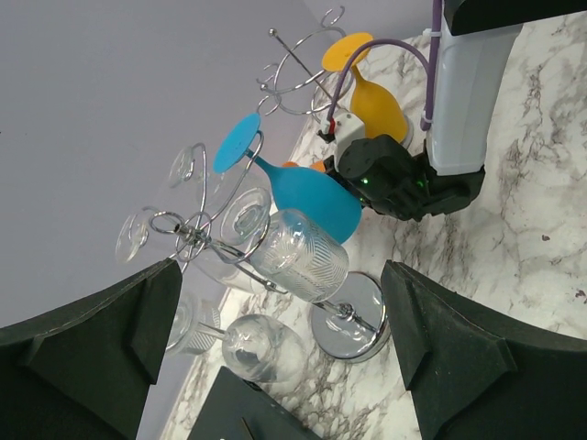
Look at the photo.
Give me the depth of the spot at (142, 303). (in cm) It's 11.6 centimetres away.
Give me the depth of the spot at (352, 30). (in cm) It's 91.1 centimetres away.
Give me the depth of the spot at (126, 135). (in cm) It's 64.8 centimetres away.
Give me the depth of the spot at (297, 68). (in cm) It's 90.1 centimetres away.
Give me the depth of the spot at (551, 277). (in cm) It's 43.6 centimetres away.
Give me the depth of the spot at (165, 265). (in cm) It's 13.8 centimetres away.
